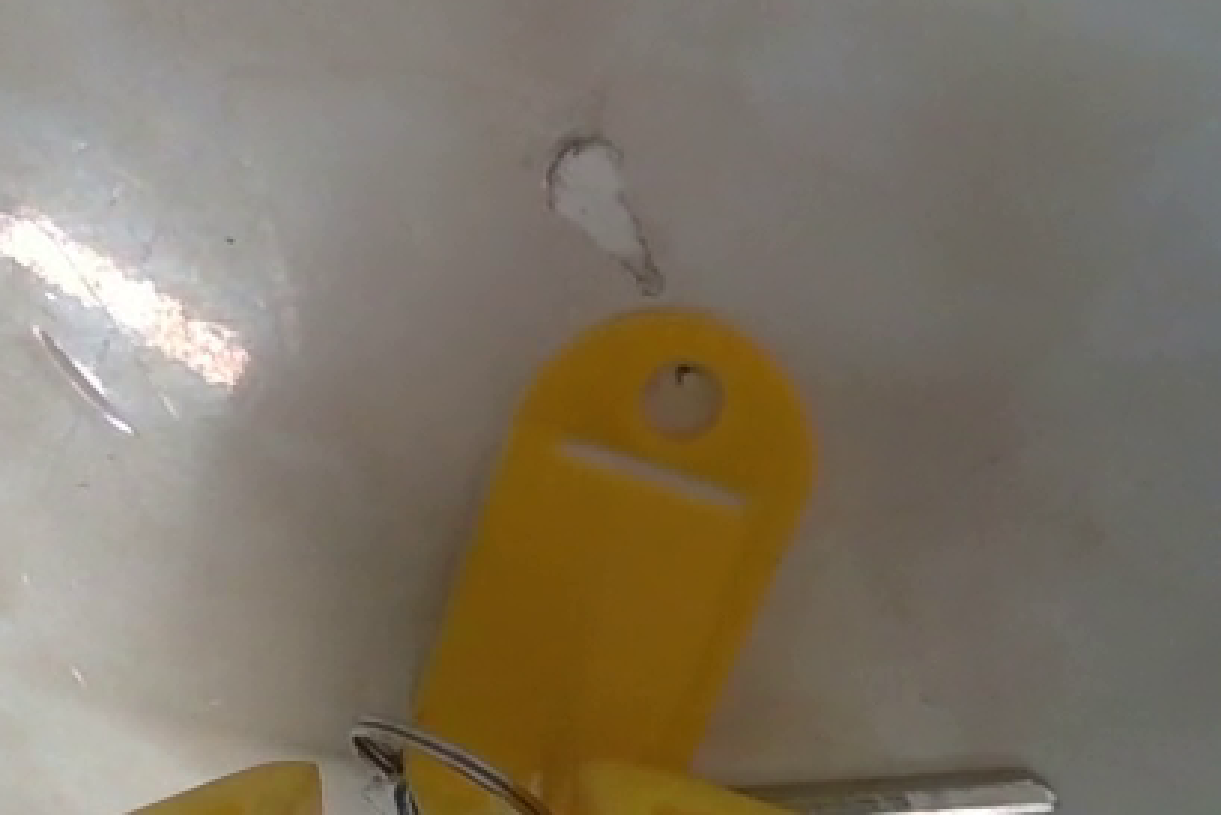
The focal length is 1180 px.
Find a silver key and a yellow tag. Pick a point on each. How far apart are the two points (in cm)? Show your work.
Silver key: at (891, 804), depth ≈ 9.5 cm
Yellow tag: at (619, 544), depth ≈ 8.8 cm
Difference in the image plane ≈ 3.2 cm
Depth difference = 9.5 − 8.8 = 0.7 cm
Total distance = √(difference in the image plane² + depth difference²) = √(3.2² + 0.7²) = 3.3 cm
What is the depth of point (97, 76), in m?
0.083
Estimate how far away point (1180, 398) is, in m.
0.081
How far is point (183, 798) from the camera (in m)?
0.082
